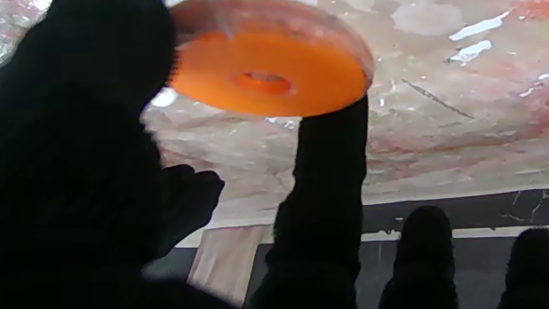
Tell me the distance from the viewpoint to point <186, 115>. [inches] 16.7 inches
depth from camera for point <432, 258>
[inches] 5.1 inches
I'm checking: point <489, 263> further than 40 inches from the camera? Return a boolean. false
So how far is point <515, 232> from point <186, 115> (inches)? 16.5 inches
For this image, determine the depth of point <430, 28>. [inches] 11.0 inches
